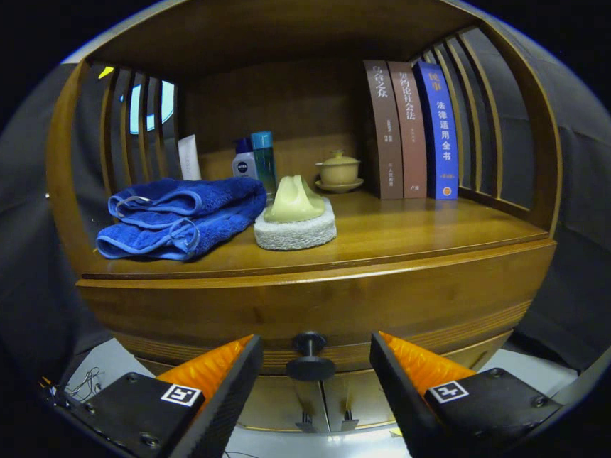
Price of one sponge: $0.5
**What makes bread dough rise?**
Yeast

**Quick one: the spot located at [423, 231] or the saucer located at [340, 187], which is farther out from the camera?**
The saucer is farther.

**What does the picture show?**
A gripper faces a wooden shelf holding a folded towel, bottles, a lidded cup on a saucer, a pale object on a spongy pad, and three upright books.

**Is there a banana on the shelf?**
No, there isn't.

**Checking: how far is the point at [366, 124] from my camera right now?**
About 0.35 m.

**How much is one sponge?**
$0.5

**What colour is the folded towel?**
The folded towel is blue.

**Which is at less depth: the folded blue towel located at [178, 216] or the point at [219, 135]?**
The folded blue towel located at [178, 216], it seems.

